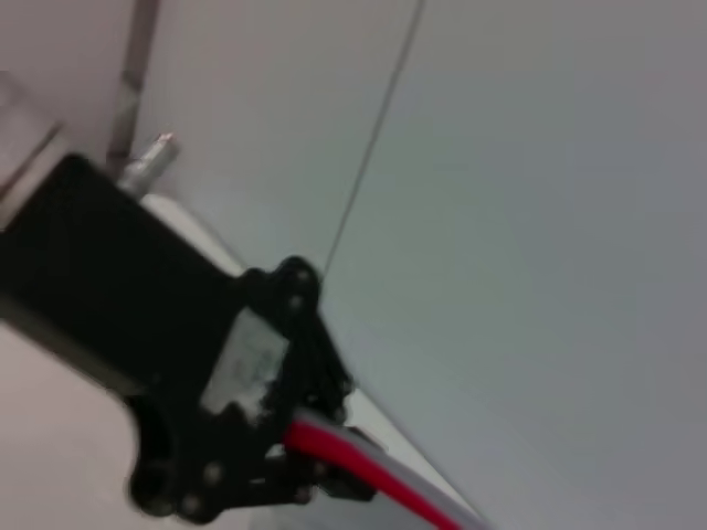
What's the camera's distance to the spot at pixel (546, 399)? 47.4 centimeters
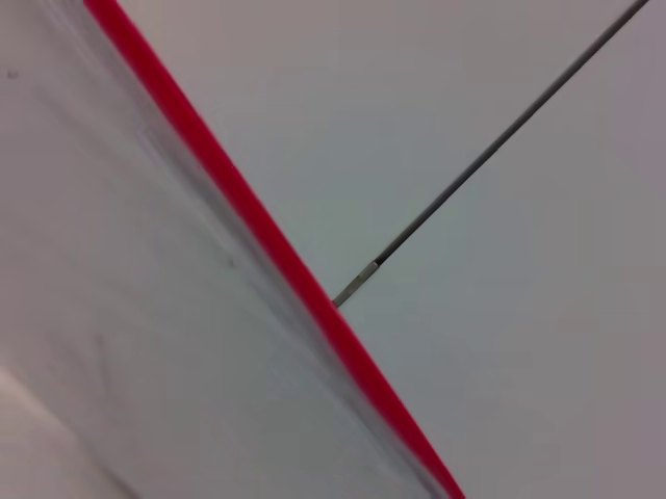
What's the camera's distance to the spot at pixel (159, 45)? 33.2 centimeters
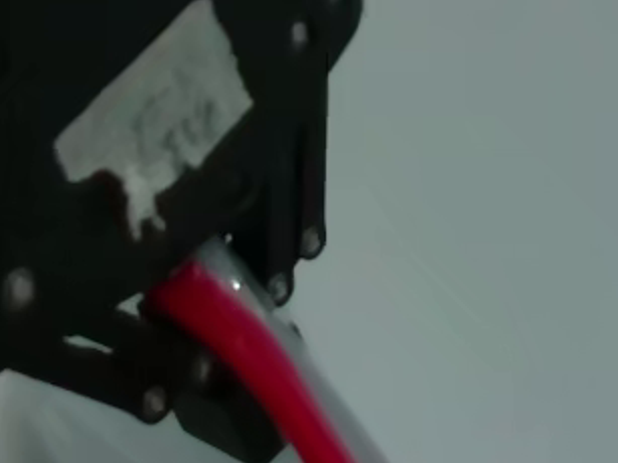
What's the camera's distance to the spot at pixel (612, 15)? 38.0 centimeters
